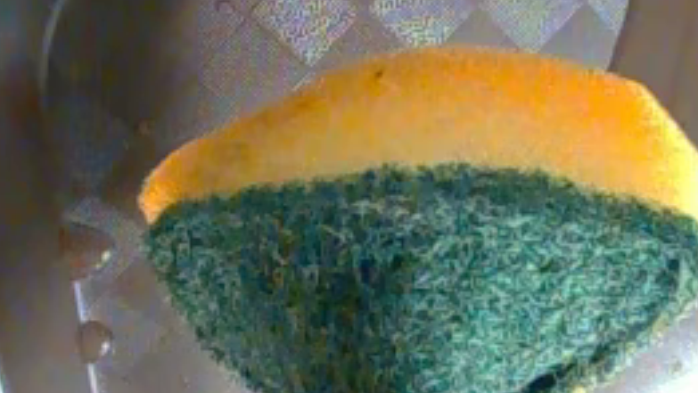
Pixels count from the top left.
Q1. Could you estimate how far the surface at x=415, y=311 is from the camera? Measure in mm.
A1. 74 millimeters.

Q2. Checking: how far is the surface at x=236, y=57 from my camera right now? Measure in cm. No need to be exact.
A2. 14 centimeters.

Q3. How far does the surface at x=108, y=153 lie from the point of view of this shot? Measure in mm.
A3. 142 millimeters.

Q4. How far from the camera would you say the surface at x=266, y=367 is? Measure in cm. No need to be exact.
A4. 8 centimeters.

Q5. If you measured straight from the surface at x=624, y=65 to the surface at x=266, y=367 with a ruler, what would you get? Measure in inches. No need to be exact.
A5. 4 inches.

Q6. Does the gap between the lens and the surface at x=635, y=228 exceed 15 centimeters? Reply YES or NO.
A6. NO.

